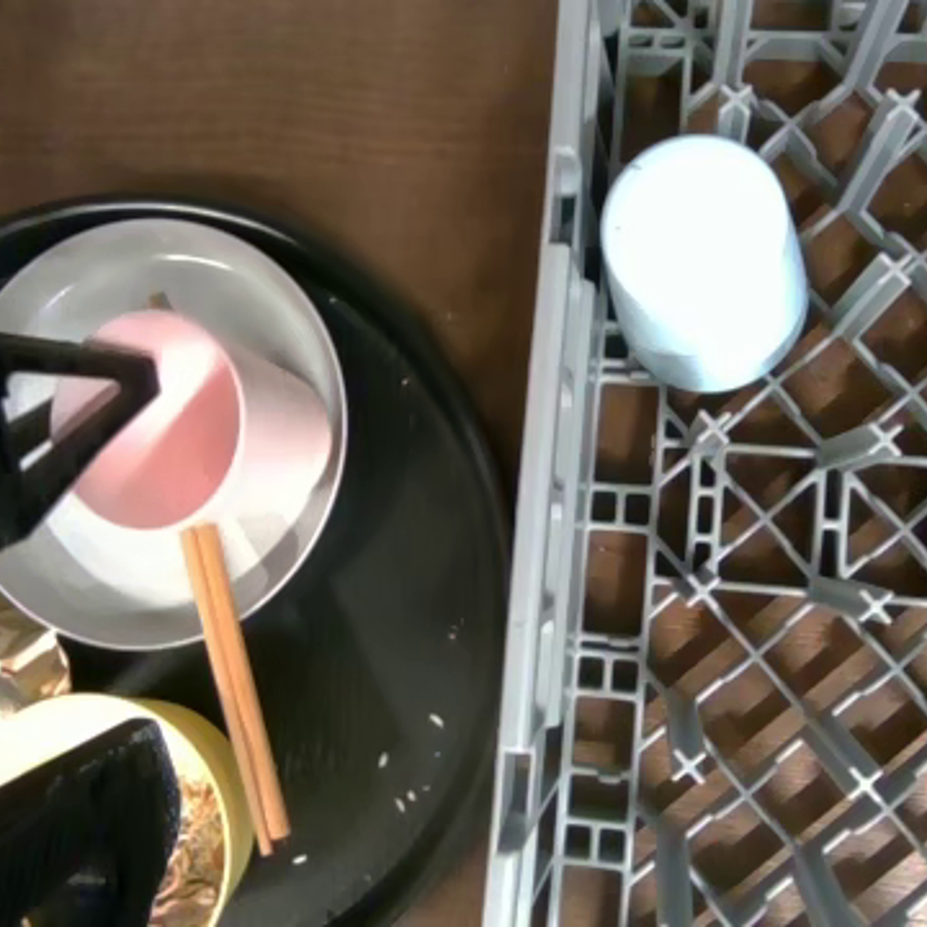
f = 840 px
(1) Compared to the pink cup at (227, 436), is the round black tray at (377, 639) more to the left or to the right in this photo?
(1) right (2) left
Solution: 1
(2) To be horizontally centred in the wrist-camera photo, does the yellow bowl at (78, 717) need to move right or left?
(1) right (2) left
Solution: 1
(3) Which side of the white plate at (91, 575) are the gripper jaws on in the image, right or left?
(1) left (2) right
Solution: 2
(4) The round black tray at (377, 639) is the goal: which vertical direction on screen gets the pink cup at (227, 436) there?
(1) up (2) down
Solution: 2
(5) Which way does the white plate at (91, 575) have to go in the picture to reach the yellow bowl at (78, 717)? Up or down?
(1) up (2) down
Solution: 2
